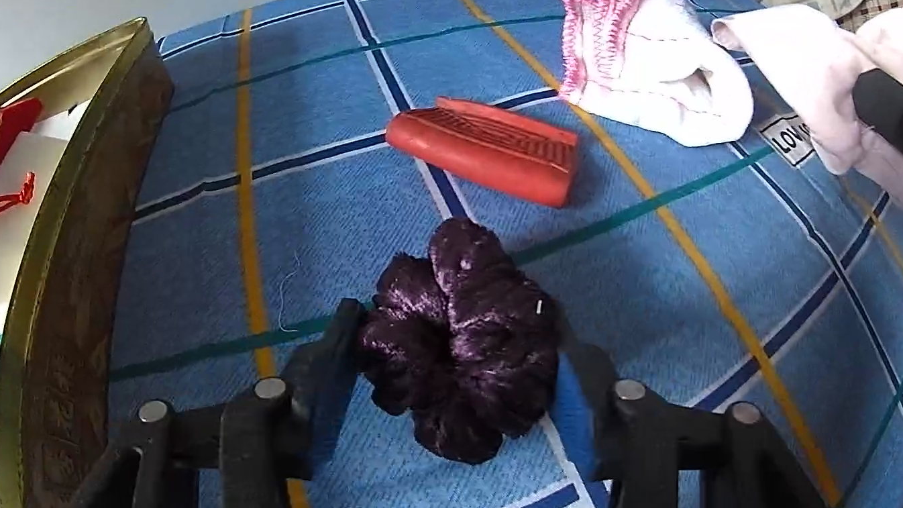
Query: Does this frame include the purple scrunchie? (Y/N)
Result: Y
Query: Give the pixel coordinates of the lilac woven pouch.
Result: This photo doesn't show any lilac woven pouch.
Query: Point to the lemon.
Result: There isn't a lemon in this view.
